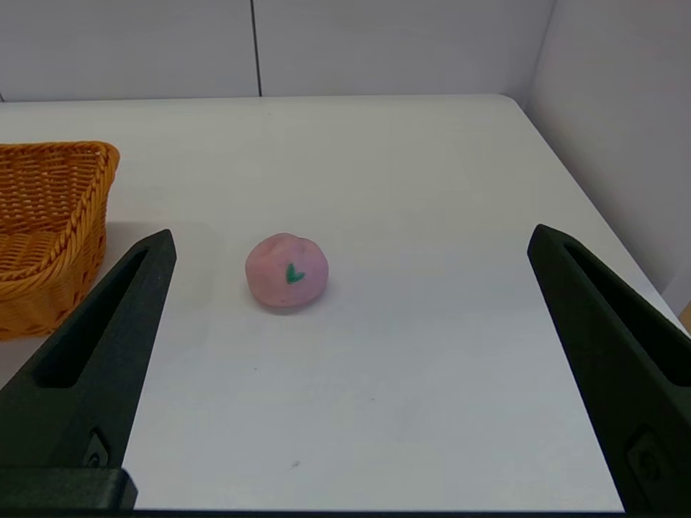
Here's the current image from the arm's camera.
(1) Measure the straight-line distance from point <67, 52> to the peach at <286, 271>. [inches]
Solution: ~21.2 in.
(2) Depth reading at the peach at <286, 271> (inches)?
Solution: ~12.7 in.
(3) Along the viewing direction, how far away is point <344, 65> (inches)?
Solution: ~25.7 in.
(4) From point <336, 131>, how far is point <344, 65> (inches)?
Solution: ~5.1 in.
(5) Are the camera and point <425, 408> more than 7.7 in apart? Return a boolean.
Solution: True
